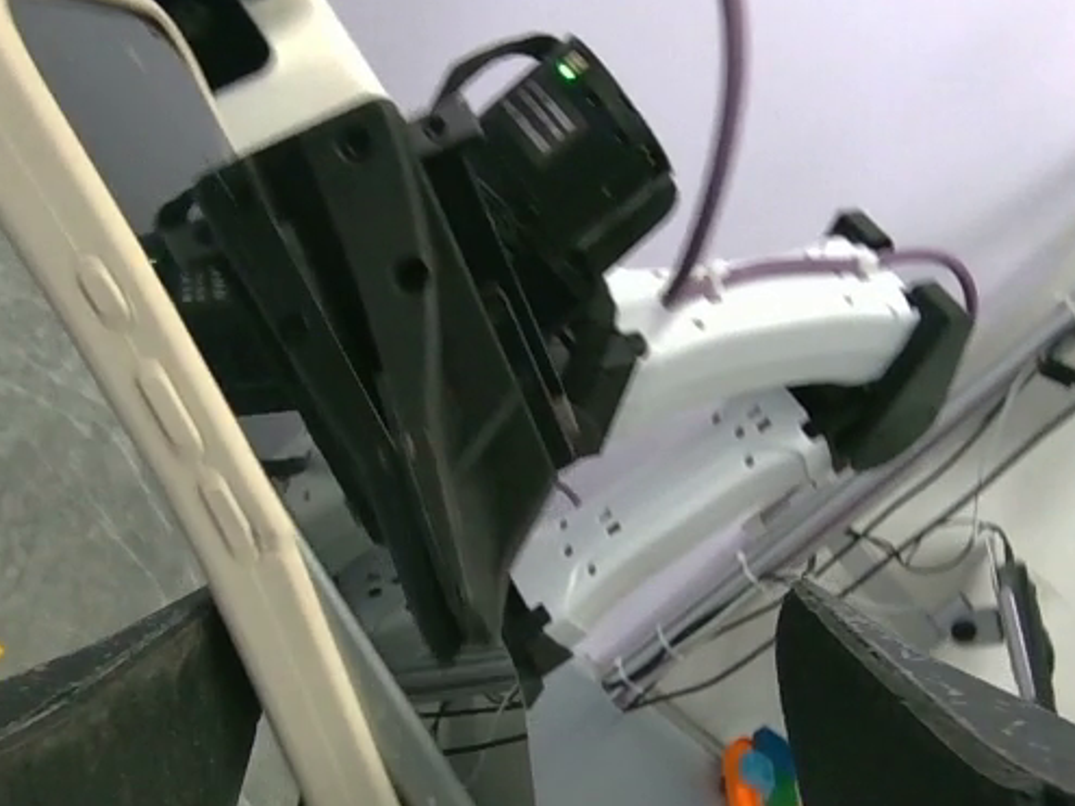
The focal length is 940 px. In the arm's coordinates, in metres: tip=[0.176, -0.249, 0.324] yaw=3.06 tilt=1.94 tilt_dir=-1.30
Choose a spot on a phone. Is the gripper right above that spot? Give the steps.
Phone: pixel (55, 150)
Where the gripper would land: below the image
Error right in the image ≈ -0.079 m
Error up in the image ≈ -0.033 m (measured parallel to the ground, though from here the point appears above the landing spot)
Image right, in the arm's axes = (cos(yaw), sin(yaw)) = (cos(3.06), sin(3.06)) = (-0.997, 0.082)
Image up, in the arm's axes = (-sin(yaw), cos(yaw)) = (-0.082, -0.997)
Move = error right × image right + error up × image up = -0.079 × (-0.997, 0.082) + (-0.033) × (-0.082, -0.997) = (0.081, 0.026) m
Goal = tip + move = (0.176, -0.249) + (0.081, 0.026) = (0.257, -0.223) m
Length of the move = √(0.081² + 0.026²) = 0.085 m
Lined up (within 0.02 m)? 0.085 ≥ 0.02, so no
